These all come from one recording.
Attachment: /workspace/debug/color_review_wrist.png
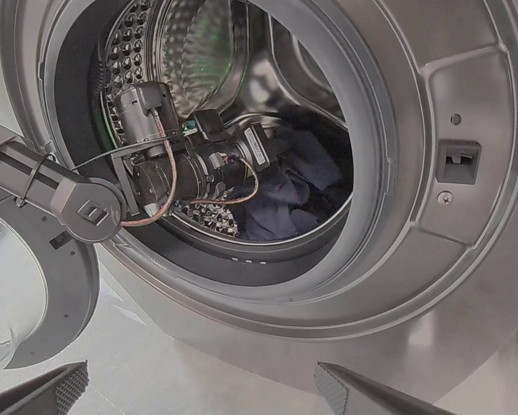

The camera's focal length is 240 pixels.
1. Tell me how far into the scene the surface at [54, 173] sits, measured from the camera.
It's 15.7 centimetres away.
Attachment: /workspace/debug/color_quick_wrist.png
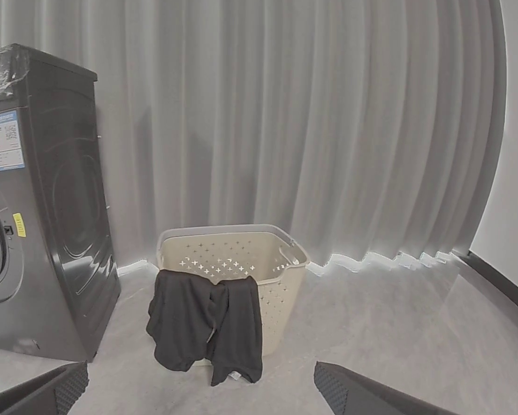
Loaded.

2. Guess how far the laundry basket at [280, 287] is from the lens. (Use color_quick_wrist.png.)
I'd say 59.0 centimetres.
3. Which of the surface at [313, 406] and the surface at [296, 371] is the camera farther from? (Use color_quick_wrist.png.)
The surface at [296, 371] is further away.
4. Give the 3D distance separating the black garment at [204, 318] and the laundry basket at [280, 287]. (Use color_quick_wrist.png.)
They're about 20.2 centimetres apart.
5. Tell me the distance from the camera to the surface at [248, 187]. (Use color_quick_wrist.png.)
Roughly 103.7 centimetres from the viewpoint.
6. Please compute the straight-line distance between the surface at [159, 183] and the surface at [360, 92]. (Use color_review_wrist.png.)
Around 17.6 centimetres, point to point.
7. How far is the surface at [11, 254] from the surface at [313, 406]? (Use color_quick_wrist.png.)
It's about 87.0 centimetres.
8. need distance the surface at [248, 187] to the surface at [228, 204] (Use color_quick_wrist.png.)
Around 10.5 centimetres, point to point.
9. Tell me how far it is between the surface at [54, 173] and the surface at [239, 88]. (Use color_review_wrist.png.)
Roughly 33.6 centimetres.
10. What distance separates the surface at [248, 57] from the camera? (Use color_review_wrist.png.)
Approximately 36.9 centimetres.
